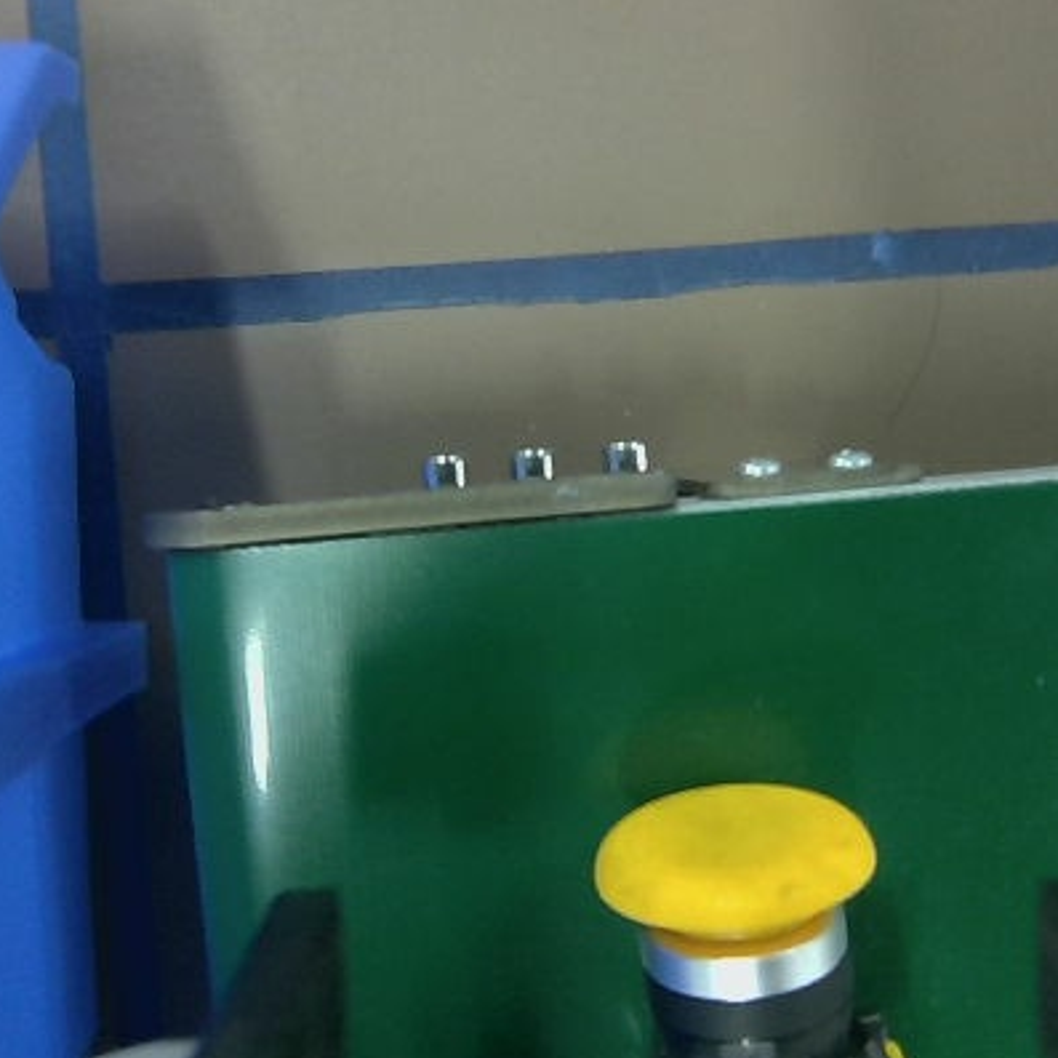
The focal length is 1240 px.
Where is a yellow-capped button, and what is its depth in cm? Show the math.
Position in the image: (742, 859)
Endpoints: (595, 863), (875, 863)
Apparent span = 875 - 595 = 280 px
Actual span ≈ 4.1 cm
Depth = focal length · actual span / apparent span = 1240 · 4.1 / 280 = 18.2 cm
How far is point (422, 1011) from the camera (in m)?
0.189
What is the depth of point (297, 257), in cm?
25.6
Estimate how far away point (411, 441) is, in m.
0.258
